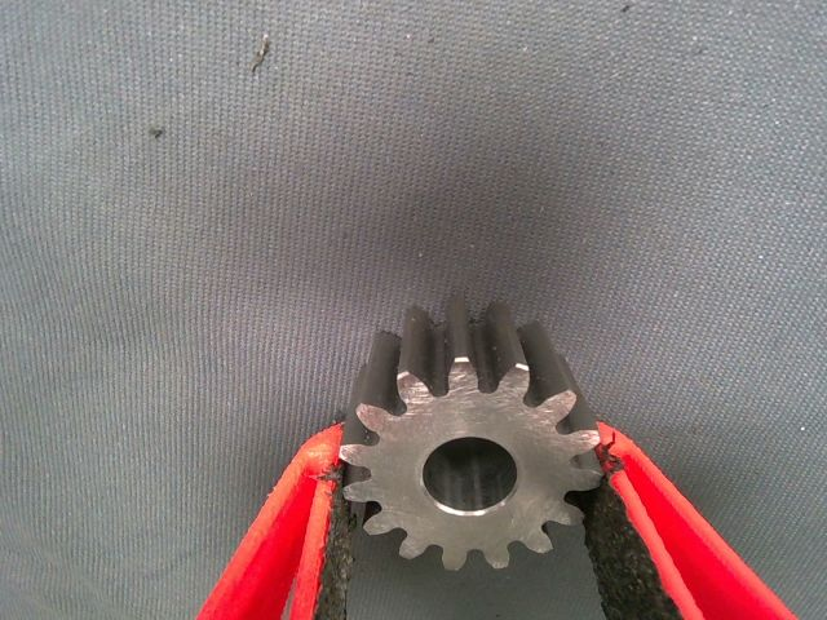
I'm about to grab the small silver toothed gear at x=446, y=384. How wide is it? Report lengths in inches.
About 1.5 inches

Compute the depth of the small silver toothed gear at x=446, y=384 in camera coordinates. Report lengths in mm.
About 73 millimeters

